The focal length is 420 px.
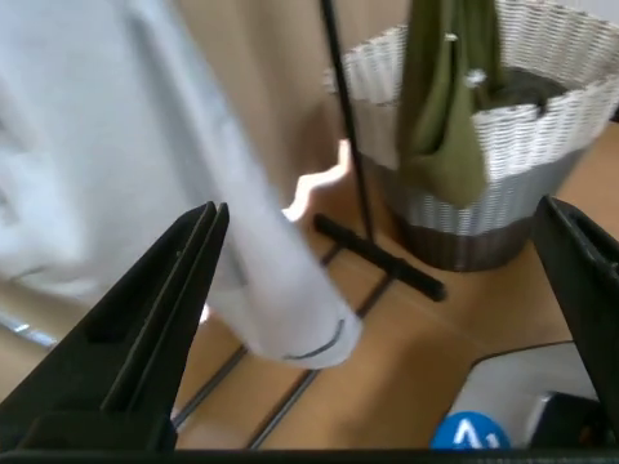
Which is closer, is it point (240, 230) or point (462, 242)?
point (240, 230)

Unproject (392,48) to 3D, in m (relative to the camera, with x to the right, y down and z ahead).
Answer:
(0.150, -0.331, 0.742)

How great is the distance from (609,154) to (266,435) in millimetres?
1101

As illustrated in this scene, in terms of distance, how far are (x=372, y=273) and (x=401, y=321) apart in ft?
0.457

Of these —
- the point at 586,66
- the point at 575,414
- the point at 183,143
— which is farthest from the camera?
the point at 586,66

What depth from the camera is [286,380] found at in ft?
2.898

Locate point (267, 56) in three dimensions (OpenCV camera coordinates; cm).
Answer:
(-7.7, -33.2, 79.8)

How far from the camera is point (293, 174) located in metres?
0.998

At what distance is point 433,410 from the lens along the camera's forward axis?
2.620 ft

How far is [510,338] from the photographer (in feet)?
2.793

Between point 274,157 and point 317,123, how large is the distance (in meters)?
0.137

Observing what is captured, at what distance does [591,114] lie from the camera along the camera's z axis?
2.042ft

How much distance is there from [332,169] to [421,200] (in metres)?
0.348

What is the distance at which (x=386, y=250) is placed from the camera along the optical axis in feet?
3.391

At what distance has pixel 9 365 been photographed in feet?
2.357

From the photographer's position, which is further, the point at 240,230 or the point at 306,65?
the point at 306,65

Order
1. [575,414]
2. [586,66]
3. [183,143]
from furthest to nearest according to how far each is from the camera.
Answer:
[586,66]
[575,414]
[183,143]

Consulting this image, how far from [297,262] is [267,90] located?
0.526 m

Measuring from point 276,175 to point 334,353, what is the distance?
18.99 inches

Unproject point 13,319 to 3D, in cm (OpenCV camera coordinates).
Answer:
(-46.6, 13.8, 70.4)

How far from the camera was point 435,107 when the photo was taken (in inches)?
19.51

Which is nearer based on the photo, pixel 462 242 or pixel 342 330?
pixel 342 330

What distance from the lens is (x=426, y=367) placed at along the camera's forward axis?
33.47 inches
